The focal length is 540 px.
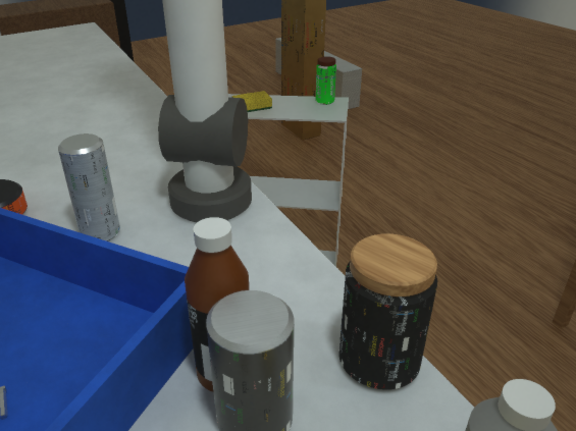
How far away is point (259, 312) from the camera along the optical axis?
0.41 m

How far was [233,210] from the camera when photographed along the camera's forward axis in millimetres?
724

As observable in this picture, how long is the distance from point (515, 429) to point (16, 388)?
0.42 m

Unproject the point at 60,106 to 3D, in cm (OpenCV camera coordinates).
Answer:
(-46.6, -22.4, 107.8)

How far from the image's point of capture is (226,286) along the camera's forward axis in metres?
0.43

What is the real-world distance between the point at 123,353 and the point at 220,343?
0.10 m

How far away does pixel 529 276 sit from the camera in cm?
203.5

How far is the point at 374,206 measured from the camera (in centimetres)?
242.8

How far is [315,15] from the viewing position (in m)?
2.66

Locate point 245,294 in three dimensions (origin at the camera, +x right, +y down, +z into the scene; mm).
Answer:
(-34, 62, 423)

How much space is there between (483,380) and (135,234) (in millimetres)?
1293

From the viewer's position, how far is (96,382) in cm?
40.6

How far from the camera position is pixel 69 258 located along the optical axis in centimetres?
58.9

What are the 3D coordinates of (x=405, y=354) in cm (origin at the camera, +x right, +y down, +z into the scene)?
(9.9, 11.8, 47.1)

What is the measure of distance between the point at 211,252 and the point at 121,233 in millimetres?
326

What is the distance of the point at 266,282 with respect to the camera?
62.3 centimetres
